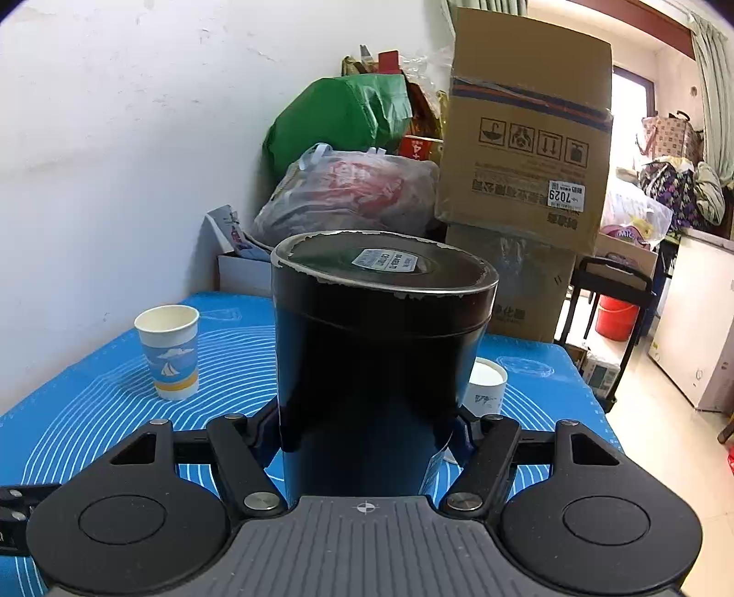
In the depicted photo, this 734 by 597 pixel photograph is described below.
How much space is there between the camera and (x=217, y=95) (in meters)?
0.521

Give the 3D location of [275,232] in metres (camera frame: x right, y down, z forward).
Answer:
(-0.182, -0.177, 0.644)

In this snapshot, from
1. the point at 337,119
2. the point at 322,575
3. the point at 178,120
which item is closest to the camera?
the point at 322,575

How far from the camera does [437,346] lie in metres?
0.079

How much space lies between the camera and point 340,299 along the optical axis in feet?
0.241

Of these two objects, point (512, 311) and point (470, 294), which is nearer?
point (470, 294)

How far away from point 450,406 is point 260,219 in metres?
0.671

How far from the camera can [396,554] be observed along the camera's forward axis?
0.044m

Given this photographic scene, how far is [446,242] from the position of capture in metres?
0.590

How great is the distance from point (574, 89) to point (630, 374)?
1.642 m

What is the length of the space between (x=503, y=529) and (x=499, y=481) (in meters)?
0.016

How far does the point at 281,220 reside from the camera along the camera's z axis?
644mm

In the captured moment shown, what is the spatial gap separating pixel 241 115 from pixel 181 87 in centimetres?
20.5

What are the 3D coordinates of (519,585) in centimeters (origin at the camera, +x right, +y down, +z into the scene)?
(2.2, 3.8, 3.5)

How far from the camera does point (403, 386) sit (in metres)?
0.081

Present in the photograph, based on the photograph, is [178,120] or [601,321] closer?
[178,120]

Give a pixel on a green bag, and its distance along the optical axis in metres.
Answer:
(340, 115), 0.631 metres

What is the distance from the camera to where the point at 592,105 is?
0.347 metres

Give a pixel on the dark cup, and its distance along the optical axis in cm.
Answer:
(376, 363), 7.8 cm

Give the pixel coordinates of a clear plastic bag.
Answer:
(349,193)
